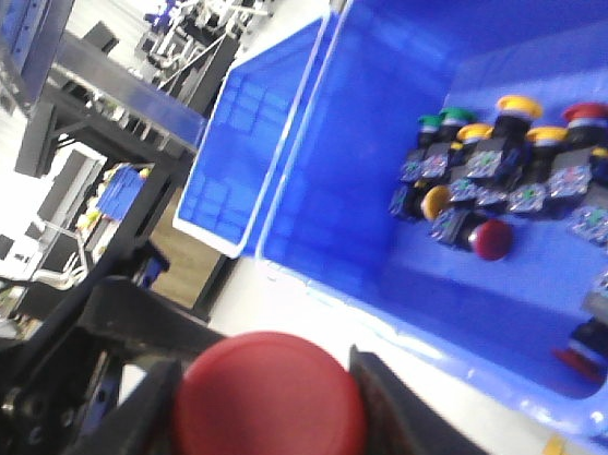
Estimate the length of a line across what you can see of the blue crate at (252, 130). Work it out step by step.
True size ≈ 32.5 cm
Edges: (210, 245), (285, 39)
Apparent size = √((285 − 210)² + (245 − 39)²) = 219 px
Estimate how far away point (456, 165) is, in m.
0.555
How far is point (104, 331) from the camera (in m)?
0.196
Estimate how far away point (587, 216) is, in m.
0.407
